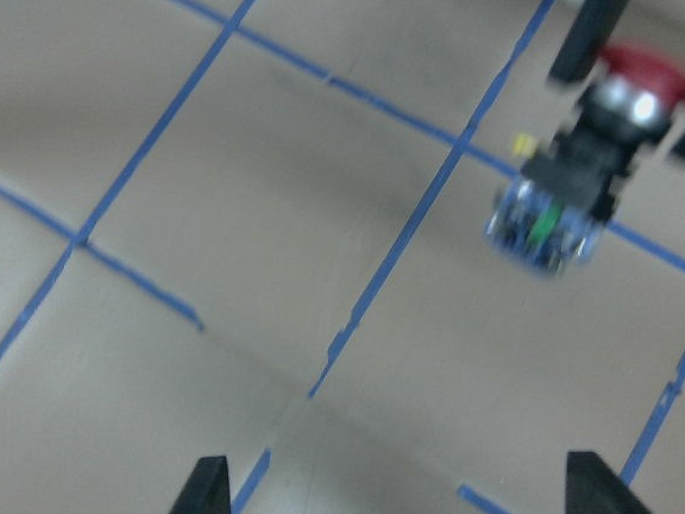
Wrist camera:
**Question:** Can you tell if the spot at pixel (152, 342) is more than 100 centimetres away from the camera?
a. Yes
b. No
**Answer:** b

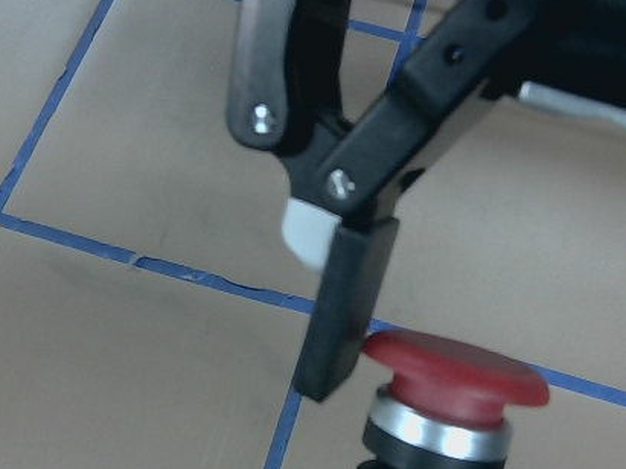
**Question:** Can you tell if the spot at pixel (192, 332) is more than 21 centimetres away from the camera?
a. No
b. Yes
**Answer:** b

